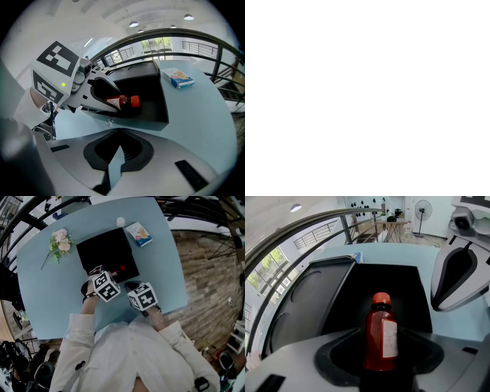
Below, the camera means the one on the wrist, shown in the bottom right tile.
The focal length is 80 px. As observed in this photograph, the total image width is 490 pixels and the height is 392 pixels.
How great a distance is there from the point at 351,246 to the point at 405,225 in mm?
4007

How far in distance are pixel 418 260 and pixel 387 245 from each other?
0.594 ft

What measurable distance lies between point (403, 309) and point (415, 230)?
4304mm

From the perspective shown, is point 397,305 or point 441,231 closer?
point 397,305

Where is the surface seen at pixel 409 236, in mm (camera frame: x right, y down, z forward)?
(1688, -2454, 2544)

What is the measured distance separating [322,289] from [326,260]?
0.277 feet

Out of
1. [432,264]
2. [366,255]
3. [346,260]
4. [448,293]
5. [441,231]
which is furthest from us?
[441,231]

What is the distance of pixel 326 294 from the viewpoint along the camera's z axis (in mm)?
112

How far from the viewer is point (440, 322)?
109 millimetres

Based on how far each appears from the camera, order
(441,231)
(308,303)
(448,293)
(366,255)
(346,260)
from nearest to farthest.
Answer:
(448,293), (308,303), (346,260), (366,255), (441,231)

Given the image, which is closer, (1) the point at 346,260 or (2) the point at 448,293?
(2) the point at 448,293

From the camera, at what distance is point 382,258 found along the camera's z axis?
0.881 feet

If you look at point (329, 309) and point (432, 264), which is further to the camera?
point (432, 264)

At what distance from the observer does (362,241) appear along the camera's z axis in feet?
9.525

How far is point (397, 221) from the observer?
1037 mm

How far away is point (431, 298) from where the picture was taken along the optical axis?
0.093m

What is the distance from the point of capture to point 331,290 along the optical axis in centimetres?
11.4

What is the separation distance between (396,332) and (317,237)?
6.141m

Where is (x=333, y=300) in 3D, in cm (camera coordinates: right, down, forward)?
(-4.6, 0.8, 10.3)

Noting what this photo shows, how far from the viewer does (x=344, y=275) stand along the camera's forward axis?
0.422 ft

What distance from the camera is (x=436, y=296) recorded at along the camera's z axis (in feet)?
0.275

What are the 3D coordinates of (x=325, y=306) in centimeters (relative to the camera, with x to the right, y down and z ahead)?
(-5.6, 1.6, 9.9)

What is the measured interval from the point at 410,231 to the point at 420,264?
13.460 feet
